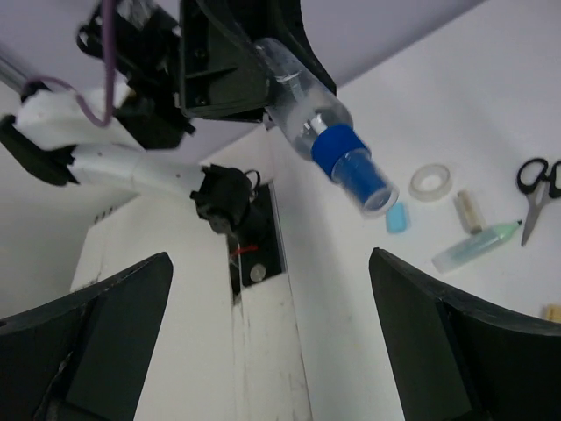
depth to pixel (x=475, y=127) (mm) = 482
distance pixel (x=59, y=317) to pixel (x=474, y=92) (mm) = 589
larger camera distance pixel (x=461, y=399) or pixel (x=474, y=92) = pixel (x=474, y=92)
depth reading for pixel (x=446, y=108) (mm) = 526
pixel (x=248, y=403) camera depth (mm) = 446
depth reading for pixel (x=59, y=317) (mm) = 79
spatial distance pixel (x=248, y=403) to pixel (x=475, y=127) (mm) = 485
